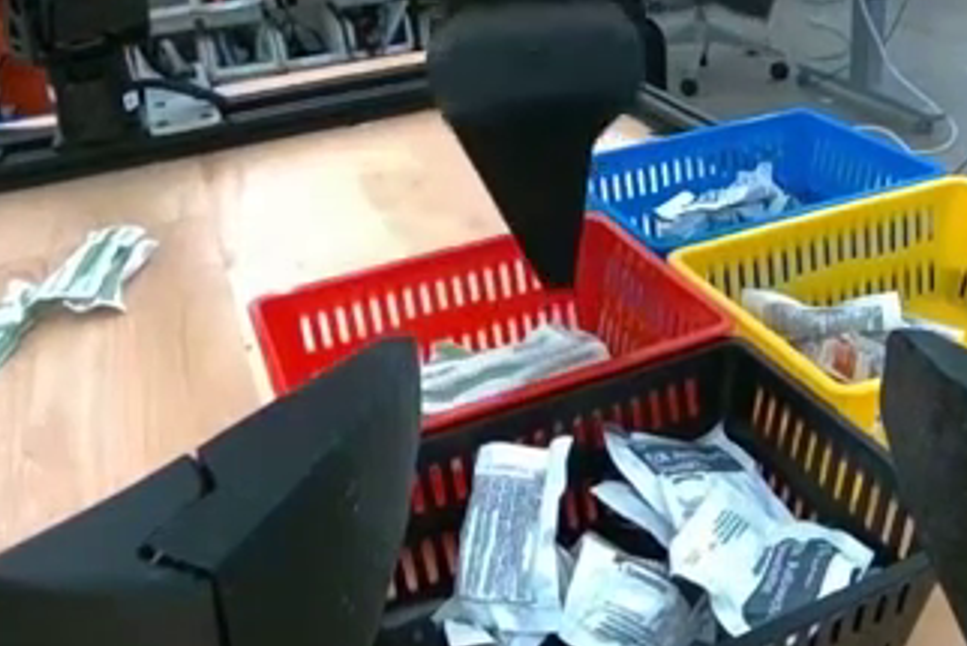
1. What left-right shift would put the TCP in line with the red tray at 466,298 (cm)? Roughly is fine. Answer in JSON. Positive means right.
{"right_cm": -5}
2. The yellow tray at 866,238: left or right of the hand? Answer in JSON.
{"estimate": "right"}
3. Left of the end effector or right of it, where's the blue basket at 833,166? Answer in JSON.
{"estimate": "right"}
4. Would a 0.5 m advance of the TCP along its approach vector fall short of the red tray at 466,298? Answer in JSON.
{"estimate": false}
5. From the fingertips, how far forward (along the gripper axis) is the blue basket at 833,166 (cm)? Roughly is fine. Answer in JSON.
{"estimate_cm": 38}
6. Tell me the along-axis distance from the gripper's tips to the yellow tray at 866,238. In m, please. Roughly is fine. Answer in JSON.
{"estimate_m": 0.29}
